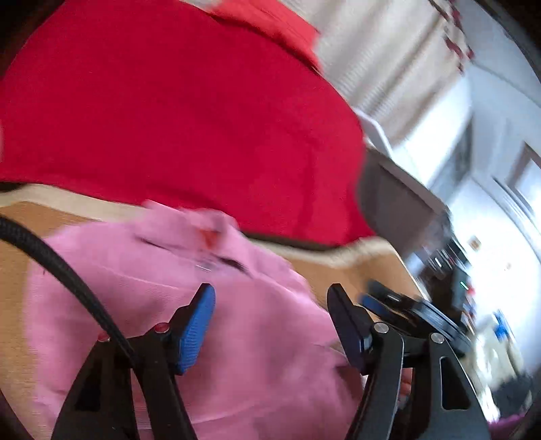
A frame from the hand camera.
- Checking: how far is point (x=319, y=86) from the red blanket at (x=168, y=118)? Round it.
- 46 cm
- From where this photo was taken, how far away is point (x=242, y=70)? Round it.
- 43 cm
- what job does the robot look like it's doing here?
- It looks like it's handling or folding a pink garment laid out in front of it.
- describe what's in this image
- A black gripper with blue-tipped fingers is over a crumpled pink garment, with a large red cloth behind it and a blurry, cluttered room to the right.
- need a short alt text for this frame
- Gripper reaching over a pink garment beside a red cloth.
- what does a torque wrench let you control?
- how tight a fastener gets
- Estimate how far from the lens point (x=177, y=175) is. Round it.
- 42 cm
